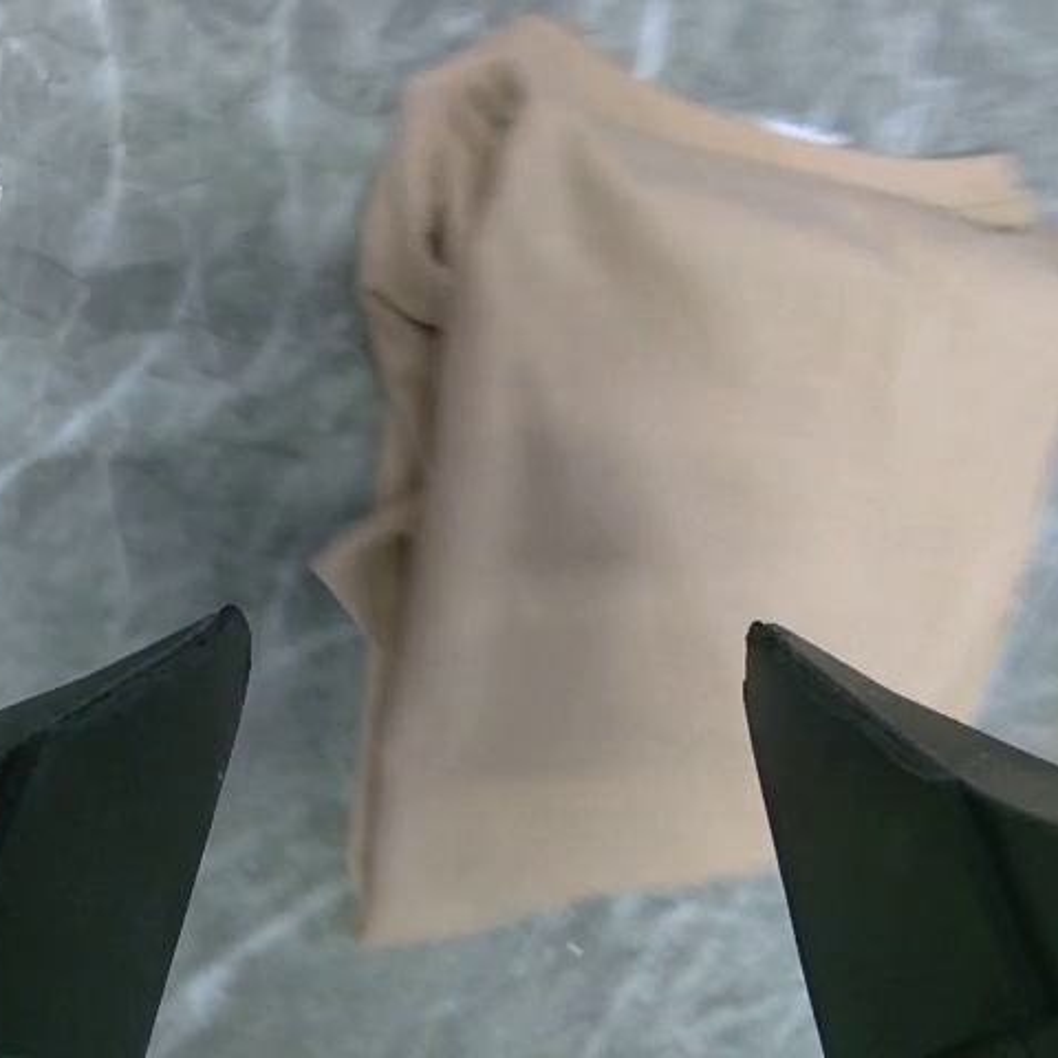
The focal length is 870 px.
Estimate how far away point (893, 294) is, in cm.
22.8
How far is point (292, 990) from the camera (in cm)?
23.9
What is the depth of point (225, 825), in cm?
21.6
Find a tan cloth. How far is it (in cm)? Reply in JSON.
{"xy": [724, 373], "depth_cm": 20.9}
